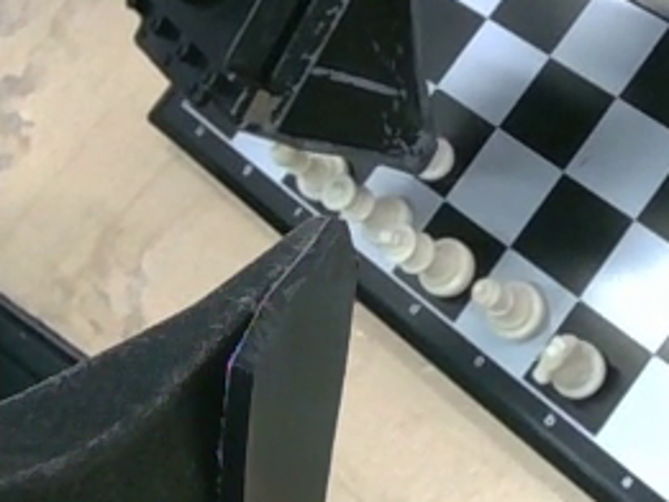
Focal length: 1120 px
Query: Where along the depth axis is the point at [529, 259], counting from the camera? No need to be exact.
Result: 37 cm
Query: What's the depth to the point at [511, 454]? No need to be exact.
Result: 37 cm
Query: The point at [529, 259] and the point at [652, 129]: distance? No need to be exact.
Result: 6 cm
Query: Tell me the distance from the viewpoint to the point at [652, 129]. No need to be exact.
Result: 36 cm
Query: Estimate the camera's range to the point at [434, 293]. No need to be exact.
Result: 39 cm
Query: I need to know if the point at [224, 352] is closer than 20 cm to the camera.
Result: Yes
